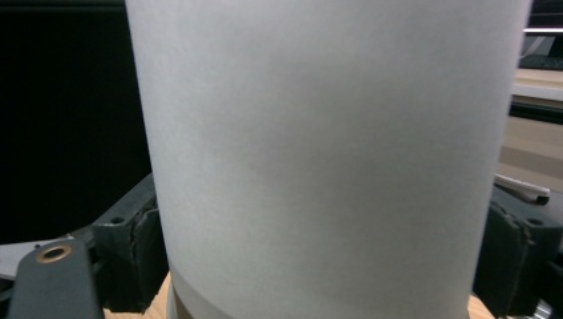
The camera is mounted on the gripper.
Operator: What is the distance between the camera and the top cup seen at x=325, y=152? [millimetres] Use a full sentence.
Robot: Looking through the camera, the top cup seen at x=325, y=152 is about 45 mm away.
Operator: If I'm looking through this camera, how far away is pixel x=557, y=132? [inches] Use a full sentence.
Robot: Pixel x=557, y=132 lies at roughly 42.8 in from the camera.
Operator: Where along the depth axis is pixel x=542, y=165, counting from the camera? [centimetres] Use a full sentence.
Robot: Relative to the camera, pixel x=542, y=165 sits at a depth of 115.2 cm.
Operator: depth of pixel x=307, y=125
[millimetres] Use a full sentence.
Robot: The range from the camera to pixel x=307, y=125 is 44 mm.
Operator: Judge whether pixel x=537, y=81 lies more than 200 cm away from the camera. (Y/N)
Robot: N
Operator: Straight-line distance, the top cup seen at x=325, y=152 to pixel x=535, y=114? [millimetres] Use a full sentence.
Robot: Measured point to point, the top cup seen at x=325, y=152 and pixel x=535, y=114 are 1126 mm apart.
